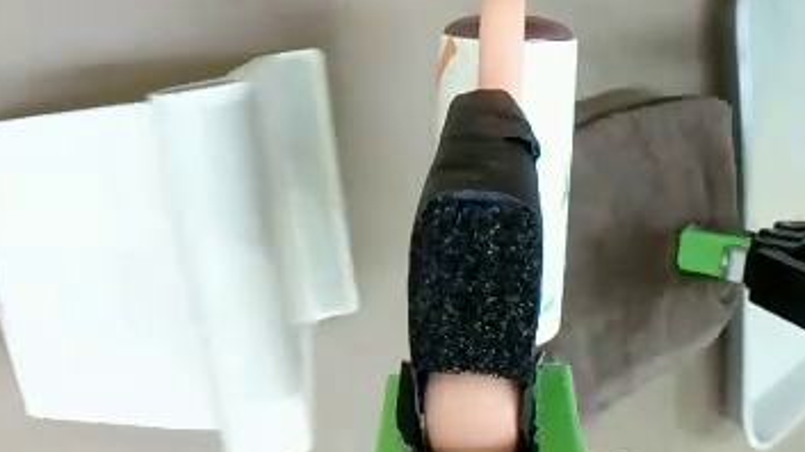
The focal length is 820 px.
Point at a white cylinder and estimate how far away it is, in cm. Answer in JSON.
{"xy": [251, 345], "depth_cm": 21.5}
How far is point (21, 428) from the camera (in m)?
0.256
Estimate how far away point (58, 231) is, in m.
0.230
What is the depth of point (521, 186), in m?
0.114
